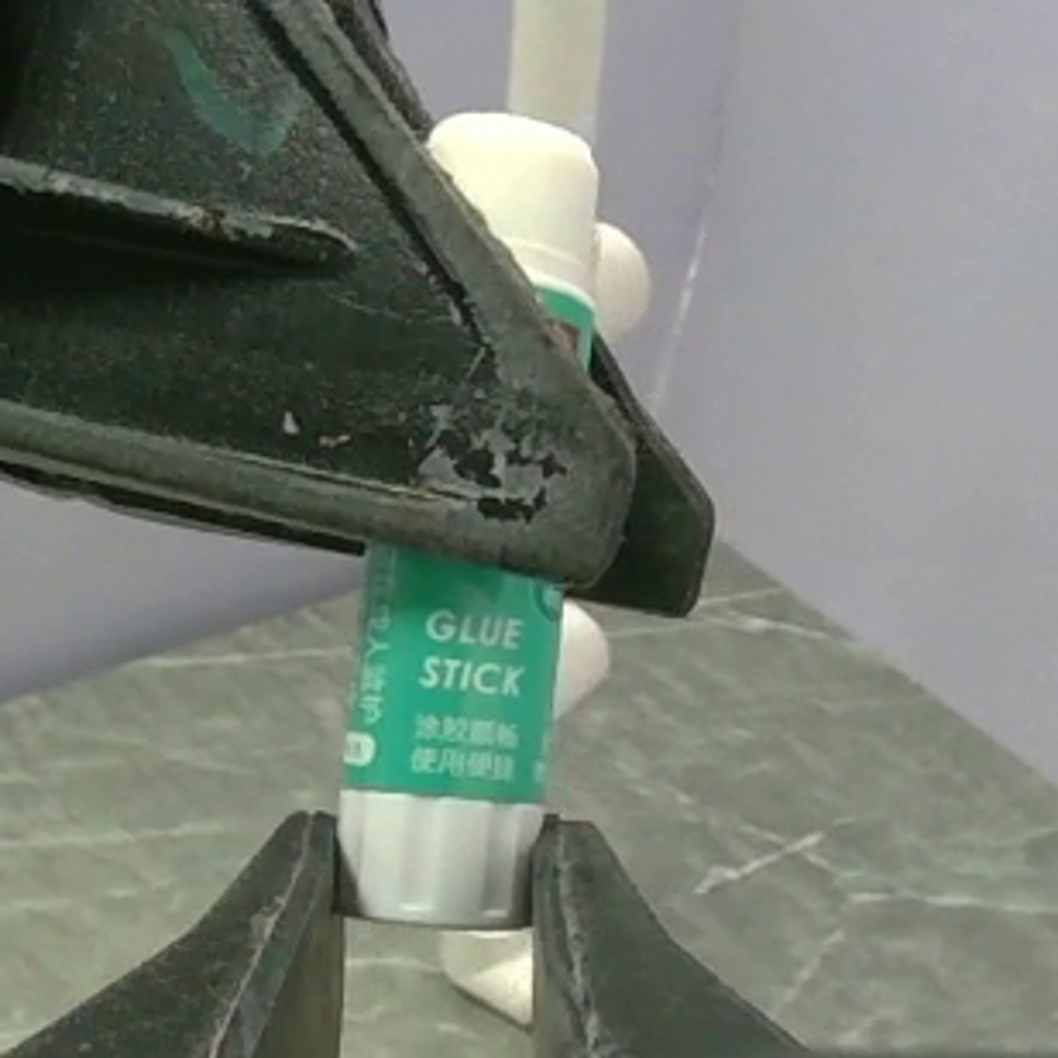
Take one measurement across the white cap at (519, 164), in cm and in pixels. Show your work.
Real size ≈ 1.7 cm
Edge pixels: (475, 113), (593, 252)
Size in pixels = sqrt((593 - 475)^2 + (252 - 113)^2) = 182 px
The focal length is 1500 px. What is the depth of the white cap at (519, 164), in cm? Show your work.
Distance = focal length * real size / size in pixels = 1500 * 1.7 / 182 = 14.0 cm
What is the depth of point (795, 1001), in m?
0.65
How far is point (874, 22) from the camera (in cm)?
76.8
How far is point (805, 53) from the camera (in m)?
0.81
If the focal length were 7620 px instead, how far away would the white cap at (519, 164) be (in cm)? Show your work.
Distance = focal length * real size / size in pixels = 7620 * 1.7 / 182 = 71.2 cm
